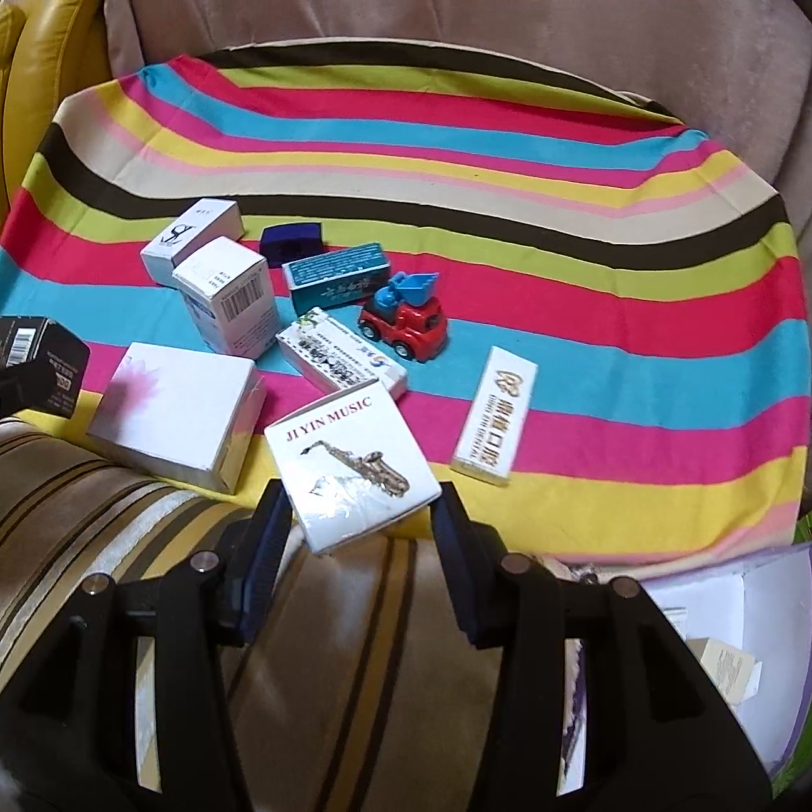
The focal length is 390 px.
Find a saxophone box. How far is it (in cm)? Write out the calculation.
Pixel: (353, 460)
Opposite edges: (315, 401), (380, 528)
Size in the image = √((380 - 315)² + (528 - 401)²) = 143 px
True size ≈ 4.1 cm
Depth = focal length × true size / size in the image = 390 × 4.1 / 143 = 11.2 cm
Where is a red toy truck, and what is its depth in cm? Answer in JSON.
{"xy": [406, 319], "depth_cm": 22.0}
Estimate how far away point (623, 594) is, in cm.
6.0
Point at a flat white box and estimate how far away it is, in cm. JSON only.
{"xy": [178, 410], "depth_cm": 18.0}
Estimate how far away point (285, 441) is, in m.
0.108
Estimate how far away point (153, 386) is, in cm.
18.8
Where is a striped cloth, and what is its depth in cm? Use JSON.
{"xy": [637, 300], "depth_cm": 27.0}
